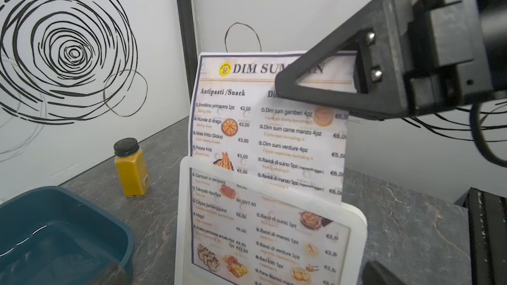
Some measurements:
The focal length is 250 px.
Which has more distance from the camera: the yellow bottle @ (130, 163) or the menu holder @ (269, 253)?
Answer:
yellow bottle
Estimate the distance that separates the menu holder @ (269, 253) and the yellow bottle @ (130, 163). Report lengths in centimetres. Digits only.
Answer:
35.1
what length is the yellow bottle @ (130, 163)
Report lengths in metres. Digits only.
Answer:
0.113
